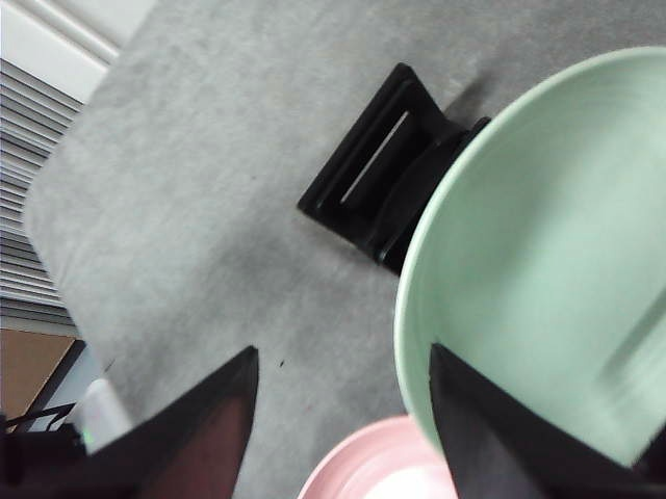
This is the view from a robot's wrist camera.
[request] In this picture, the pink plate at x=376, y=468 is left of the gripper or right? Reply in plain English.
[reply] Going by the photo, right.
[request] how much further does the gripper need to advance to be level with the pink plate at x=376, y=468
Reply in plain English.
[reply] Around 12.8 centimeters forward.
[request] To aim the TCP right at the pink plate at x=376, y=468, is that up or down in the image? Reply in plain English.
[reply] The gripper should go down.
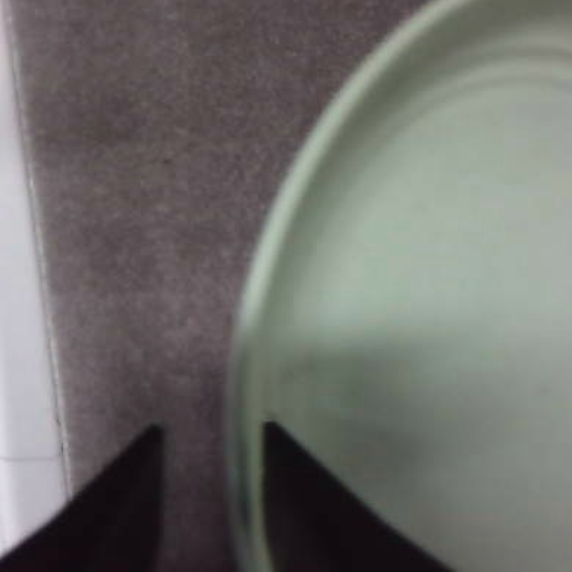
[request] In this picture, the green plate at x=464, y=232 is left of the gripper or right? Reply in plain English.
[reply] Going by the photo, right.
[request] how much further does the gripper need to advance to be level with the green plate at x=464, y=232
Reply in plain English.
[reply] Around 8.0 centimeters forward.
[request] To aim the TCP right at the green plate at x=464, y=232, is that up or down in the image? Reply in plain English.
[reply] The gripper should go up.
